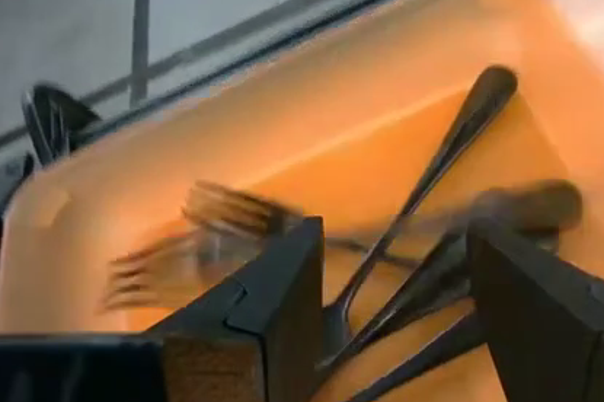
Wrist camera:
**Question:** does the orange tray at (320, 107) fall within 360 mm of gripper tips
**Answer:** yes

